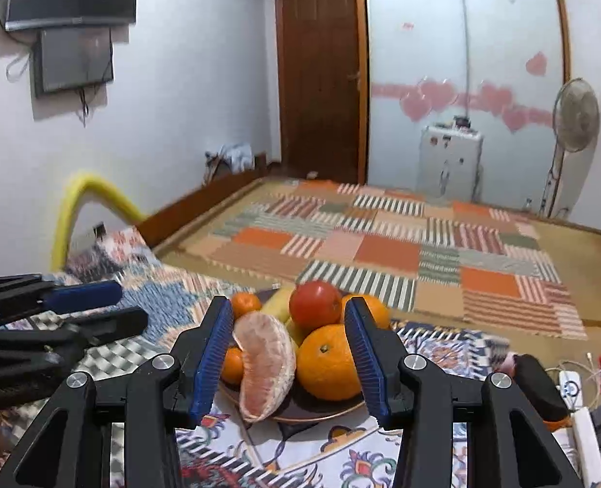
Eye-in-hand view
What's the depth of pixel (249, 24) in this frame?
[a] 112 cm
[b] 212 cm
Answer: b
What's the depth of pixel (188, 288) in this frame?
[a] 42 cm
[b] 81 cm
Answer: a
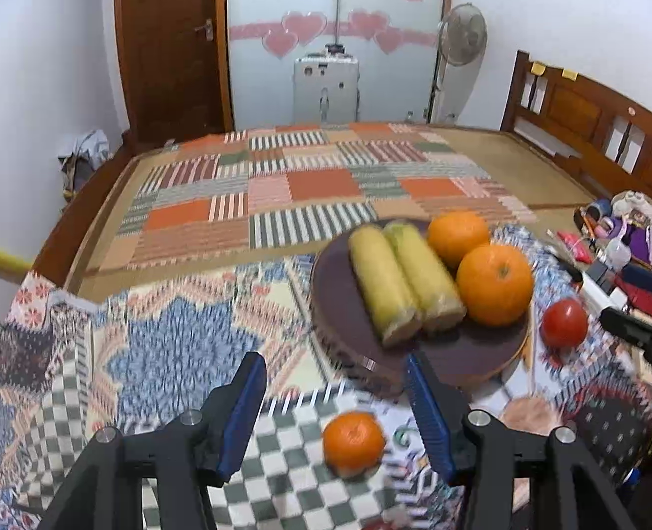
What's the depth of pixel (152, 503) in this frame?
[a] 2 cm
[b] 13 cm
[c] 4 cm
[d] 7 cm
Answer: b
What's the depth of pixel (312, 141) in this frame?
[a] 72 cm
[b] 49 cm
[c] 106 cm
Answer: c
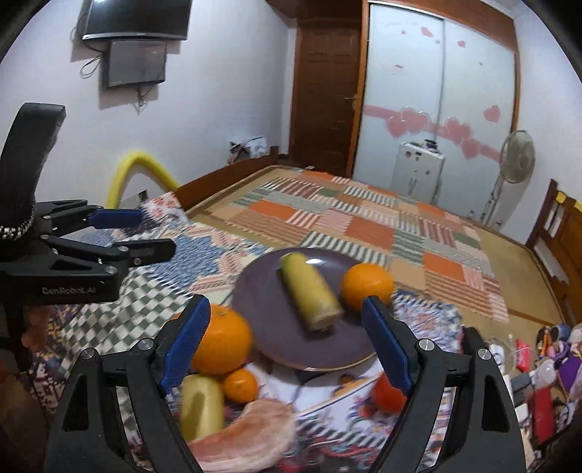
What's the depth of pixel (323, 159) in this frame?
[a] 139 cm
[b] 268 cm
Answer: b
What's the depth of pixel (200, 75) in this frame?
[a] 77 cm
[b] 125 cm
[c] 47 cm
Answer: b
